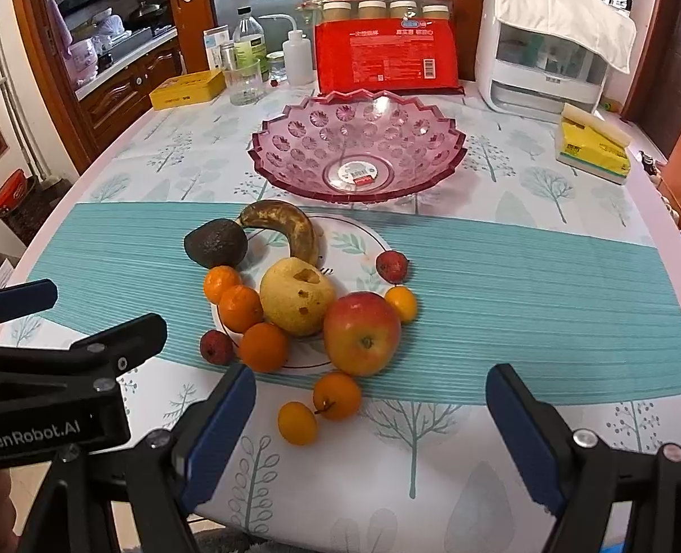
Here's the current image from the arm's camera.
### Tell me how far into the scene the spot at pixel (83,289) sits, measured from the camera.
37.8 centimeters

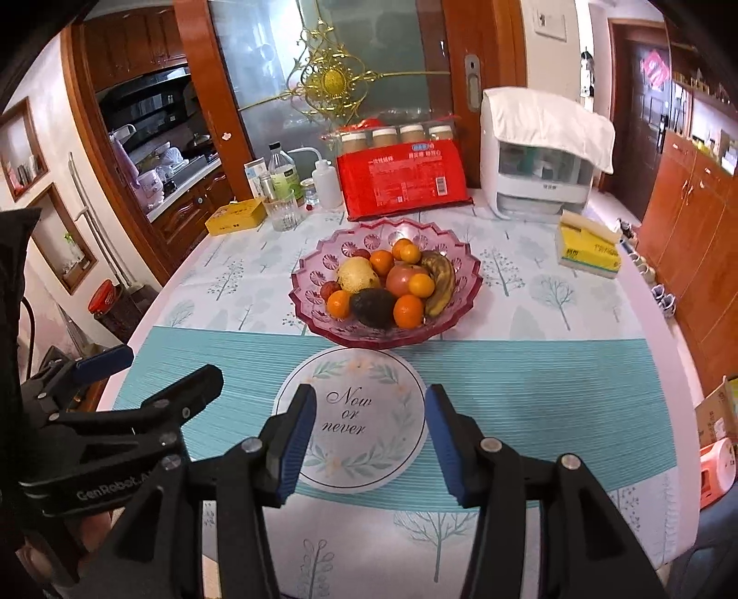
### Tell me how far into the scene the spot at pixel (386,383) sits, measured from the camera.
35.3 centimeters

